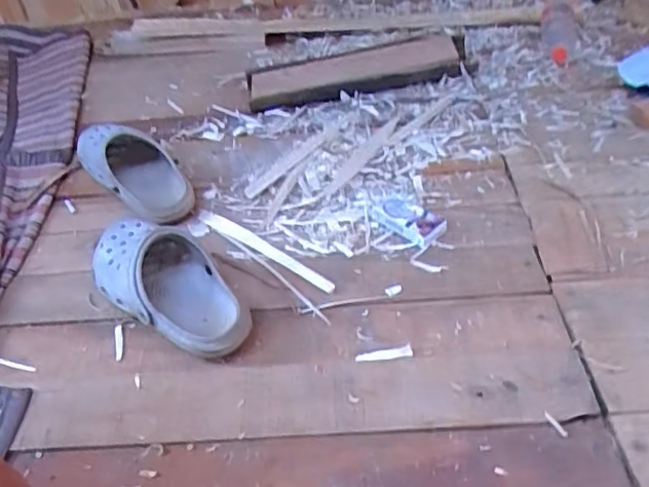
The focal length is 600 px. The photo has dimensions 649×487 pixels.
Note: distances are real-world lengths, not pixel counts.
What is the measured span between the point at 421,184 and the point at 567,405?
0.391 metres

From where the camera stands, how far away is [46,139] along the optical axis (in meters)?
1.071

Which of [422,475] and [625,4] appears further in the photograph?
[625,4]

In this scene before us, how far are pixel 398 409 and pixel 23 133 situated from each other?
2.883ft

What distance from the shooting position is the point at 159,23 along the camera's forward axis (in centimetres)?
130.1

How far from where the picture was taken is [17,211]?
0.921 metres

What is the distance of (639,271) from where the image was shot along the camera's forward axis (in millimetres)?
737

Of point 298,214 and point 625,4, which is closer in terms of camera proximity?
point 298,214

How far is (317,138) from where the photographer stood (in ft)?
3.277

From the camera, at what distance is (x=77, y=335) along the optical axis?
0.748m

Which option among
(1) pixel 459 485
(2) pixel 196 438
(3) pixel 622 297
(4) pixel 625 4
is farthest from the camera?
(4) pixel 625 4

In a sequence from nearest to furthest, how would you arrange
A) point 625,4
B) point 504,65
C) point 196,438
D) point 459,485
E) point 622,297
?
point 459,485 → point 196,438 → point 622,297 → point 504,65 → point 625,4

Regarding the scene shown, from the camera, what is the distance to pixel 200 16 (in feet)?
4.370

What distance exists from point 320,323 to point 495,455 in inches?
9.65

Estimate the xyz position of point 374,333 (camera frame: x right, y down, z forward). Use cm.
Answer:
(5.9, 10.6, 70.6)

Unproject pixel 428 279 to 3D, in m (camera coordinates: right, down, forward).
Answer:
(0.133, 0.046, 0.762)

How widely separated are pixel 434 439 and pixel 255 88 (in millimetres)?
759

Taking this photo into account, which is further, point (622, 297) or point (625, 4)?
point (625, 4)

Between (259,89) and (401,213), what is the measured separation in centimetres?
45.3

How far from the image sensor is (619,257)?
0.756 metres

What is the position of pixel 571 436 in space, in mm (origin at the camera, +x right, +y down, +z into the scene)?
(244, 190, 591)

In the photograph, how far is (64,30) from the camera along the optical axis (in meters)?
1.404

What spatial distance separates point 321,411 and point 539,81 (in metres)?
0.779
